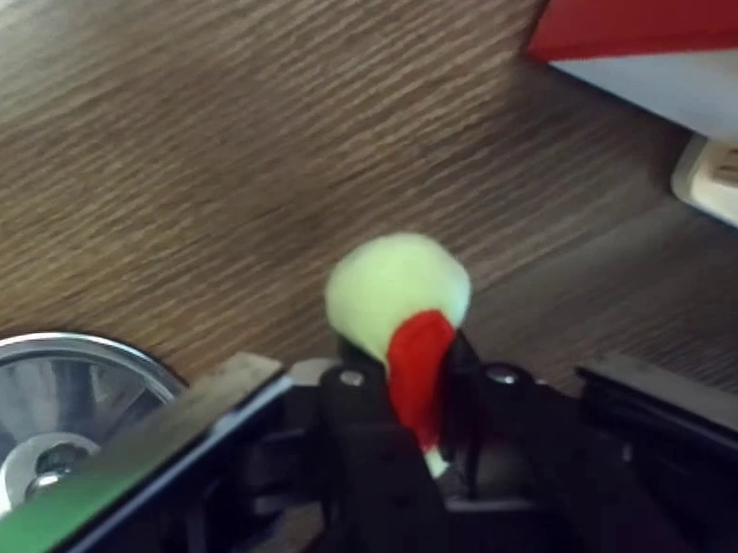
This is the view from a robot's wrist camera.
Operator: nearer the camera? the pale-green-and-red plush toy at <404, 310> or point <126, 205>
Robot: pale-green-and-red plush toy at <404, 310>
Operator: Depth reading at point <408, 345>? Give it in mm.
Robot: 141
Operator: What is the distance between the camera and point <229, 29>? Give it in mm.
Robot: 189
